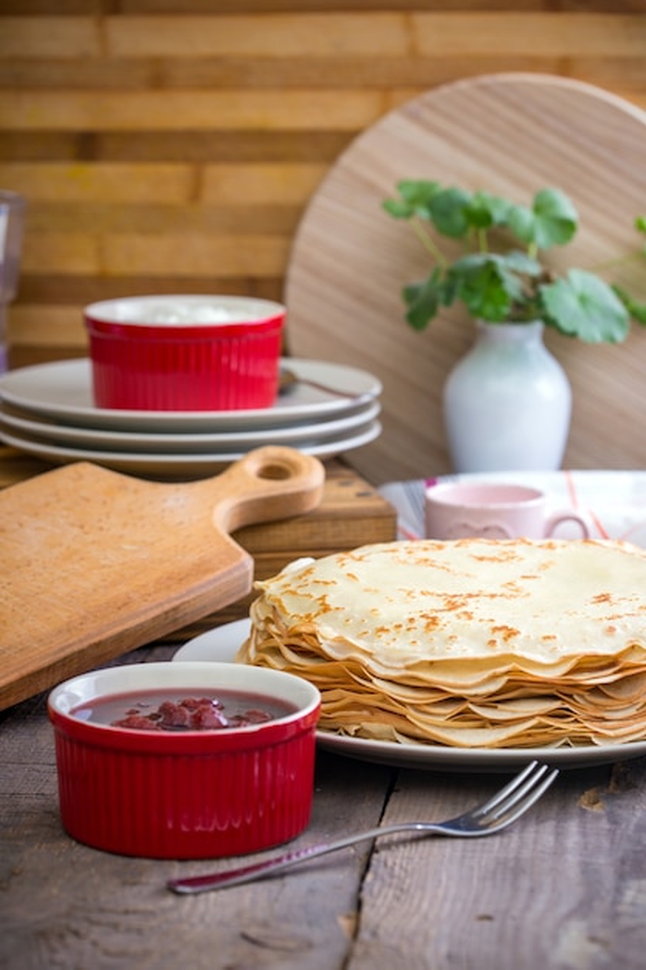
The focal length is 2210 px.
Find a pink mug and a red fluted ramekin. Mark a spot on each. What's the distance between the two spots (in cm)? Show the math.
Pink mug: at (493, 513), depth ≈ 100.8 cm
Red fluted ramekin: at (185, 767), depth ≈ 75.6 cm
Gap in the image plane ≈ 15.0 cm
Depth gap = 100.8 − 75.6 = 25.2 cm
Straight-line distance = √(gap in the image plane² + depth gap²) = √(15.0² + 25.2²) = 29.3 cm
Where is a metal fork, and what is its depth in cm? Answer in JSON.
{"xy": [451, 826], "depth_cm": 78.1}
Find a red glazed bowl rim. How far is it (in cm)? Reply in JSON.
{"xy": [191, 682], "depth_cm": 81.4}
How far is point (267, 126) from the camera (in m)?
1.317
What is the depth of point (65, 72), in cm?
131.6
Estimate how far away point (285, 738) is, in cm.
76.8
